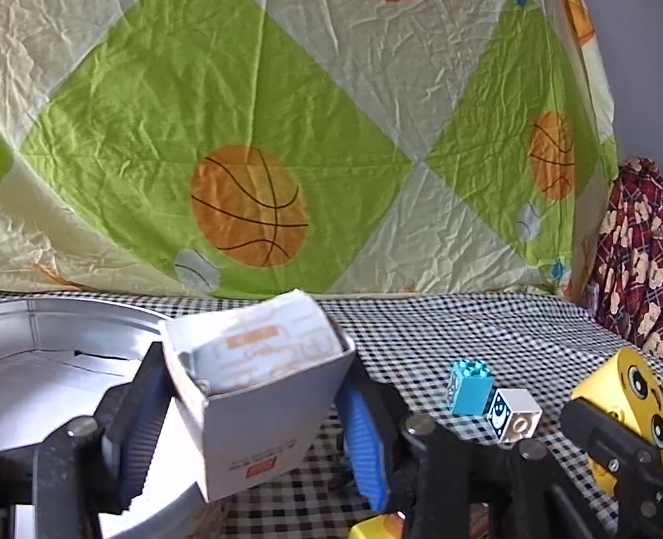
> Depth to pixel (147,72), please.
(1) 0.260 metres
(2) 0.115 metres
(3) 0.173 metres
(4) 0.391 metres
4
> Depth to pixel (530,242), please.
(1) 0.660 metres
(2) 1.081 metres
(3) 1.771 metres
1
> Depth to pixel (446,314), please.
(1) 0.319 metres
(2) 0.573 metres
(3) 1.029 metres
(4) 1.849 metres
2
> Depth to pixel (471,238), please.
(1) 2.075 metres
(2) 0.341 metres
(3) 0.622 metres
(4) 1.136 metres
3
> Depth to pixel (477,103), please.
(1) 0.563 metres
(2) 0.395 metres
1
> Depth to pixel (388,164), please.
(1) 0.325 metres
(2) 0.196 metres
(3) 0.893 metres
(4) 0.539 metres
4
